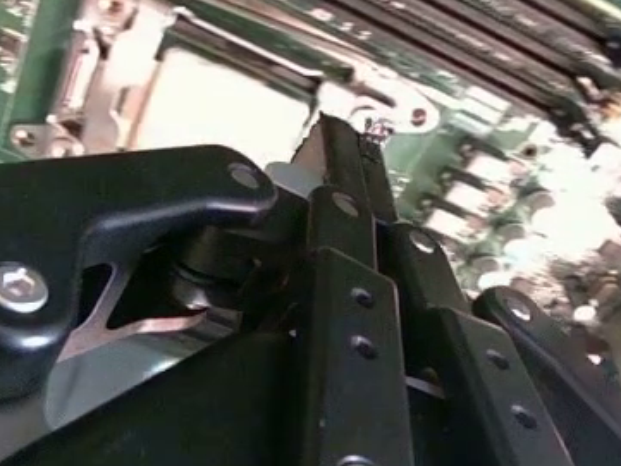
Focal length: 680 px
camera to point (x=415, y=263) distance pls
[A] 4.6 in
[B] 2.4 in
[A]
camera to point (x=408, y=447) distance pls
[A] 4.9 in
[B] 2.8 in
[B]
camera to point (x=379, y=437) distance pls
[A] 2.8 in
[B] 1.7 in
[A]
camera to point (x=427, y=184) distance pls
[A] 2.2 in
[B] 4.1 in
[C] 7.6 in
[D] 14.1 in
[C]
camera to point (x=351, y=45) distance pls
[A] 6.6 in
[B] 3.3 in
[A]
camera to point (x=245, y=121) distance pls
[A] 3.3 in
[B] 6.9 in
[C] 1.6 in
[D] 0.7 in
[B]
